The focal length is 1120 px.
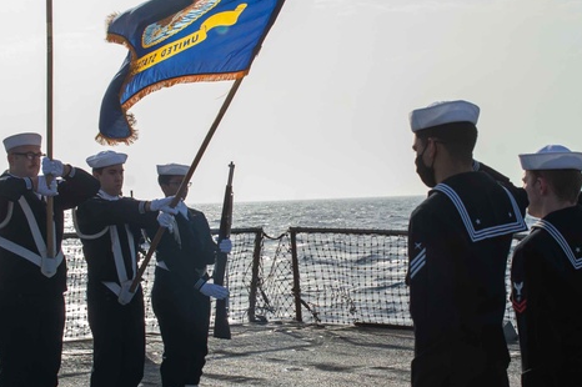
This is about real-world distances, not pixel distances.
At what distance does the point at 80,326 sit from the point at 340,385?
1450cm

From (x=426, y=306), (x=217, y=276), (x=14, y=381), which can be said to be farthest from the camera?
(x=217, y=276)

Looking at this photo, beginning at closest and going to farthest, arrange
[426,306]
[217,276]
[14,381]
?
[426,306] < [14,381] < [217,276]

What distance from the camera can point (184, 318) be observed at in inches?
352

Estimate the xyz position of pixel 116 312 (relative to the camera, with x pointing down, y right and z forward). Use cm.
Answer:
(90, -132, 851)

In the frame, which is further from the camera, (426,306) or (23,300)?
(23,300)

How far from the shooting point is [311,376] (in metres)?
11.5

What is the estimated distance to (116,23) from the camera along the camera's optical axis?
29.2ft

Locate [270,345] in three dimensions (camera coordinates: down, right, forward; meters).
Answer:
(1.87, -0.25, 13.83)

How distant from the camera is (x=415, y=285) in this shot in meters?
4.22

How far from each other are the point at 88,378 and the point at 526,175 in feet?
25.9

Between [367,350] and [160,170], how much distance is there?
490 cm

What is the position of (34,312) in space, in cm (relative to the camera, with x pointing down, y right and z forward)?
(84, -181, 794)

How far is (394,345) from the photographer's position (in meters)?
13.6

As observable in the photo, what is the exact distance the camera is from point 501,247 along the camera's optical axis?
14.4ft

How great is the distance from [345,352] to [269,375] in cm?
166

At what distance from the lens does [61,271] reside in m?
8.26

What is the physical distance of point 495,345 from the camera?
4335mm

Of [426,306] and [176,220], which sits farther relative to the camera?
[176,220]

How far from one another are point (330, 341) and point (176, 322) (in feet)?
17.5

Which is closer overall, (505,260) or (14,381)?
(505,260)

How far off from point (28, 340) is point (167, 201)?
1421 millimetres

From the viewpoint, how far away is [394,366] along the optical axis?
39.4 ft
